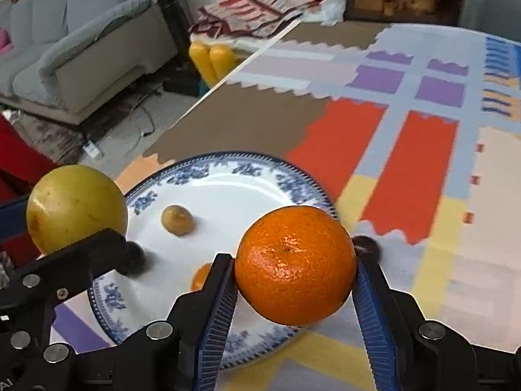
the green-yellow fruit at column 73, row 202 depth (from camera): 13.1 cm
nearer of the small brown fruit at column 177, row 218 and the orange at column 296, row 260: The orange
straight-line distance the small brown fruit at column 177, row 218 to the orange at column 296, row 260: 21.1 cm
the orange at column 296, row 260 - width: 3.9 cm
